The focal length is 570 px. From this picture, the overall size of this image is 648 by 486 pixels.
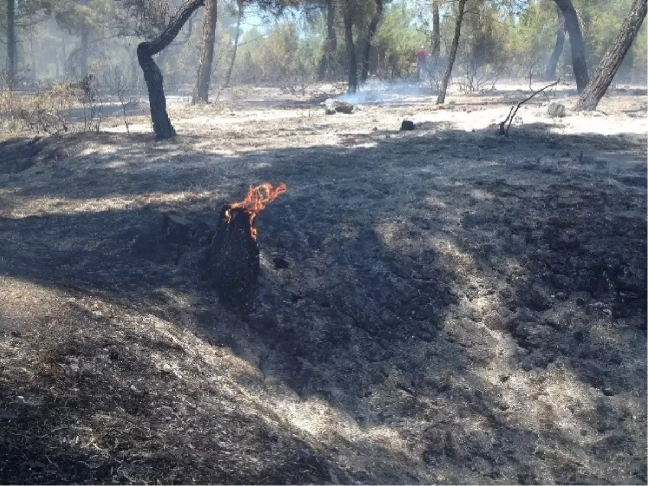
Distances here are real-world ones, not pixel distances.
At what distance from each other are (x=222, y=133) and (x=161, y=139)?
1560mm

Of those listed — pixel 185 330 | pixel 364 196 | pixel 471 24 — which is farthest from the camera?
pixel 471 24

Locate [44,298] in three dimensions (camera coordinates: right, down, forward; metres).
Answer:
(-2.08, 0.41, 4.21)

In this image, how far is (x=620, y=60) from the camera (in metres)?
12.2

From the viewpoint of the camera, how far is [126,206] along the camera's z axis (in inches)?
294

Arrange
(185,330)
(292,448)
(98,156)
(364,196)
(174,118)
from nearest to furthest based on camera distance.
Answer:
(292,448), (185,330), (364,196), (98,156), (174,118)

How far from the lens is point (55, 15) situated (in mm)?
30602

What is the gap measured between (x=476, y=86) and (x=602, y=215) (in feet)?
53.1

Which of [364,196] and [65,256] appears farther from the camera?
[364,196]

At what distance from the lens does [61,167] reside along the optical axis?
9513 mm

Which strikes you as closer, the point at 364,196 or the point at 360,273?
the point at 360,273

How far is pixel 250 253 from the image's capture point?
546cm

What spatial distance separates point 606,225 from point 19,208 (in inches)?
285

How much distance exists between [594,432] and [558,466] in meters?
0.53

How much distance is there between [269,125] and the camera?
13.6m

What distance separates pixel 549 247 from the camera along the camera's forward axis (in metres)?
6.03

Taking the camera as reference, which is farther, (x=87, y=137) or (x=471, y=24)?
(x=471, y=24)

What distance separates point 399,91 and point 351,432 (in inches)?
737

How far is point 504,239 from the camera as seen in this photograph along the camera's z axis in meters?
6.24

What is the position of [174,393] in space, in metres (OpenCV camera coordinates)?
(-0.94, 0.95, 3.57)

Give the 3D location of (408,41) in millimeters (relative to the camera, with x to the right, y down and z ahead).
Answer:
(3171, -7562, 21345)

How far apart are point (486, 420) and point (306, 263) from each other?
2.51 metres

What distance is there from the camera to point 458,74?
33004 millimetres
